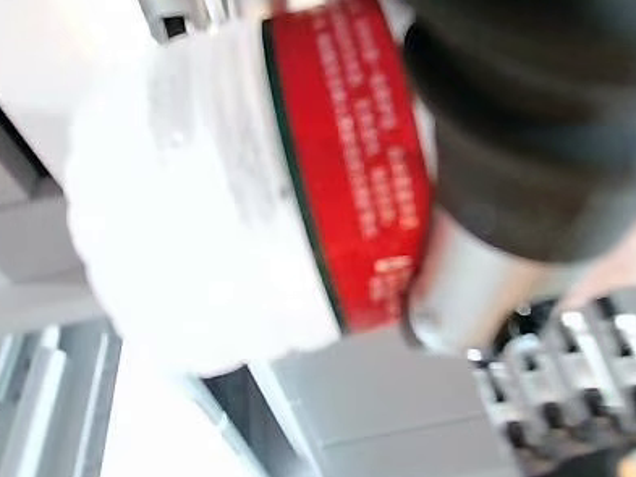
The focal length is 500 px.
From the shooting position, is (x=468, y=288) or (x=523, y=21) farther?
(x=468, y=288)

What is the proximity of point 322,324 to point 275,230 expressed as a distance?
2.2cm

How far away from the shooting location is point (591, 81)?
51mm

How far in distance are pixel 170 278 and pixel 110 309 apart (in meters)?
0.016

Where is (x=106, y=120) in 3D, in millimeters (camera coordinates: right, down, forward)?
(-37, -20, 88)

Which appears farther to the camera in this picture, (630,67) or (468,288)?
(468,288)

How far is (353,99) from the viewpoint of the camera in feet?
0.260

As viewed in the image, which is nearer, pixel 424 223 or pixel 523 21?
pixel 523 21

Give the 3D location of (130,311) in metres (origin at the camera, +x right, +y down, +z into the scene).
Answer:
(-0.035, 0.014, 0.095)

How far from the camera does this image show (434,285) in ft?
0.294

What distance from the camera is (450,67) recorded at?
0.062 meters

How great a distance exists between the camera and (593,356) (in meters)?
0.263

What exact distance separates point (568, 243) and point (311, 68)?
0.046 metres

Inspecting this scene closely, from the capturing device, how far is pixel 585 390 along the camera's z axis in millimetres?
258

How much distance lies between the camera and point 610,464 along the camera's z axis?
23.2 centimetres

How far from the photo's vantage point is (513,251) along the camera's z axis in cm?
7.4

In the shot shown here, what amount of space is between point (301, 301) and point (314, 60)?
4.1 centimetres

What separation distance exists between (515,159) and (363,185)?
0.084 ft

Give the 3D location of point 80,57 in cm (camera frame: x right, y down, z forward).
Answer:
(-8.3, -6.3, 17.7)

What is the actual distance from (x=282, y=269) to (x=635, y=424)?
0.768 ft

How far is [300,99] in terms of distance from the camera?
8.0 centimetres
